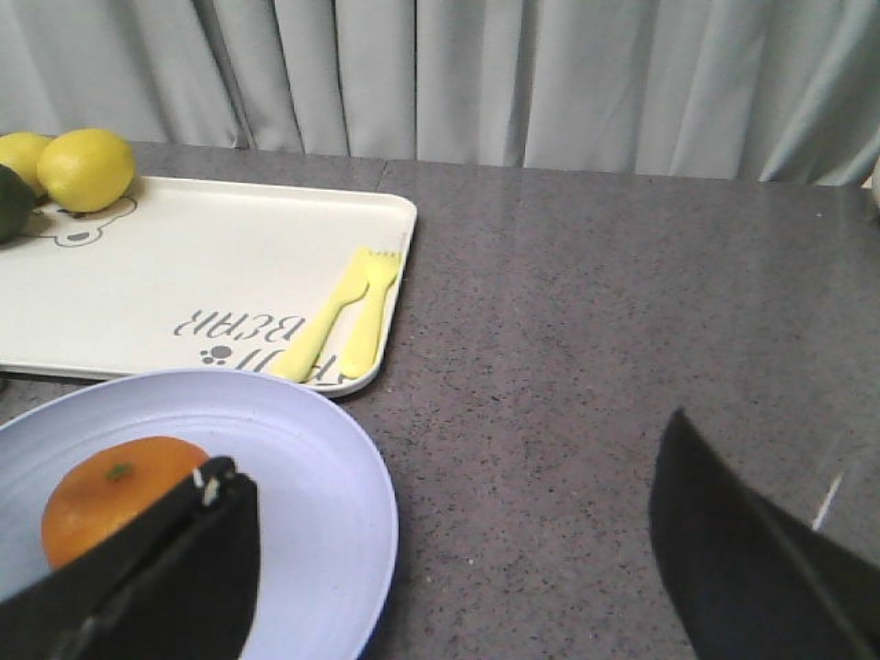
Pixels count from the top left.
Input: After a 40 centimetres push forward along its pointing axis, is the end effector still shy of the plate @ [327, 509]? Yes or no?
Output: No
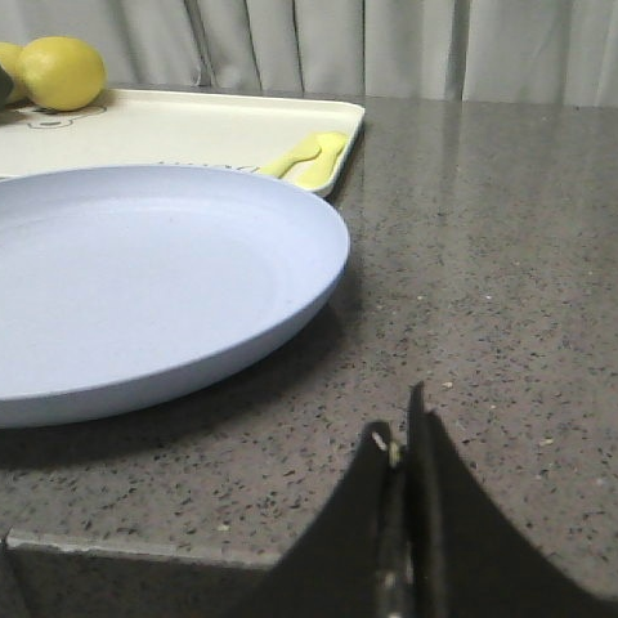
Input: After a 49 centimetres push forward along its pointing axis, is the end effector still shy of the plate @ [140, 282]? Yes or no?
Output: No
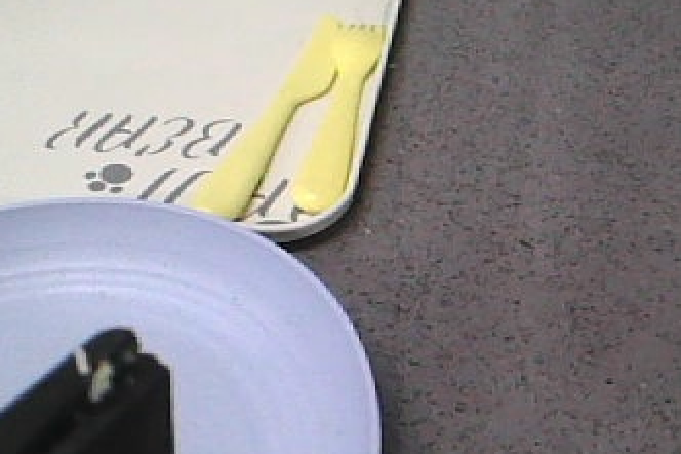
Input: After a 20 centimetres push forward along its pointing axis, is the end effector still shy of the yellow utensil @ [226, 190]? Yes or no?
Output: Yes
